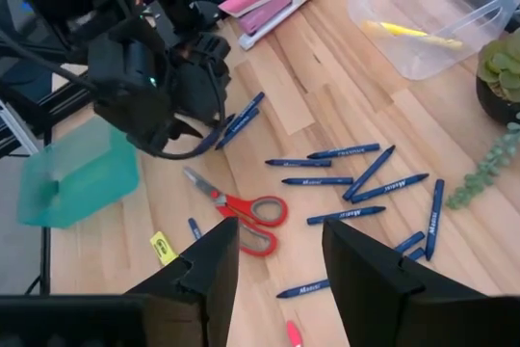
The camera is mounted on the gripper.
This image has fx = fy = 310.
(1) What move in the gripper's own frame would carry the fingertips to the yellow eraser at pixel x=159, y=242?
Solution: Left: 14.1 cm, down: 18.0 cm and forward: 27.2 cm.
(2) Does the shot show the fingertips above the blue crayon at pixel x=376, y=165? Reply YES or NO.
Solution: NO.
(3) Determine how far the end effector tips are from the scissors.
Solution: About 30.3 cm.
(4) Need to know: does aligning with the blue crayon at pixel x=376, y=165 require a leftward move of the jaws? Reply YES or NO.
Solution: NO.
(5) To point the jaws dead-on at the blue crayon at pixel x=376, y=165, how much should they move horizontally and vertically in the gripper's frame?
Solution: Right: 13.2 cm and down: 6.1 cm.
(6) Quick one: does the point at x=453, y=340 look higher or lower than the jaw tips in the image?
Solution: Lower.
